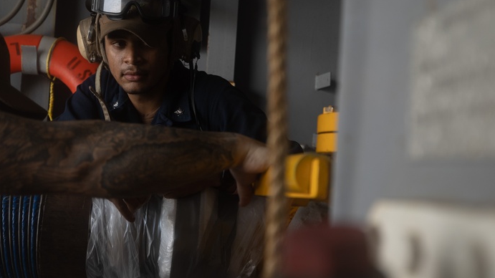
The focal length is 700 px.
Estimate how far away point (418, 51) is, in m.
0.575
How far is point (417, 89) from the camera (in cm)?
57.4
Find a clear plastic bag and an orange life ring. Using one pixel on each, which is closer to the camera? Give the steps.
Clear plastic bag: pixel (172, 243), depth ≈ 120.2 cm
Orange life ring: pixel (49, 59), depth ≈ 190.9 cm
Comparison: 120.2 < 190.9
Closer to the camera: clear plastic bag
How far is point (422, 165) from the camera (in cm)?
57.3
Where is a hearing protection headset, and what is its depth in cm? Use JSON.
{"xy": [150, 11], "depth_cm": 152.7}
